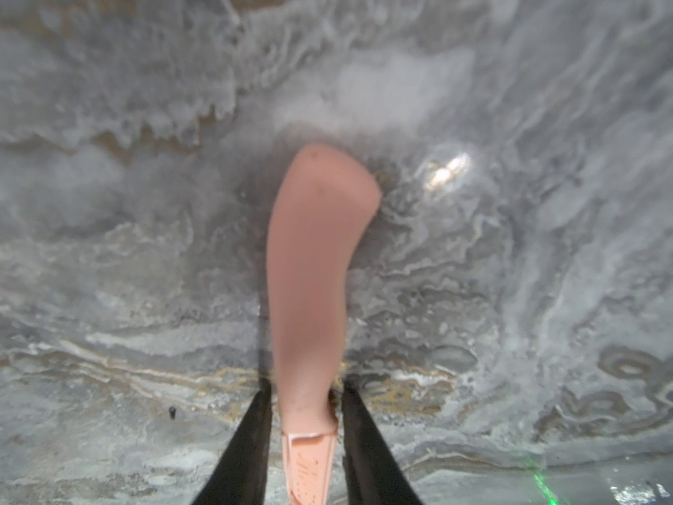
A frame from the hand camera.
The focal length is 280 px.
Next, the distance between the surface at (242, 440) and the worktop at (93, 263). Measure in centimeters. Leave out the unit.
5.5

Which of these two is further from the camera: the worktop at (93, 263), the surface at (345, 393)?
surface at (345, 393)

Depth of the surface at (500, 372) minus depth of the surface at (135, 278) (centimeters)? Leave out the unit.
2.4

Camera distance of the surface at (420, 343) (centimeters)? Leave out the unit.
8.0

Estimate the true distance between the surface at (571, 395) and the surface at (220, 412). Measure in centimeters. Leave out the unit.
11.4

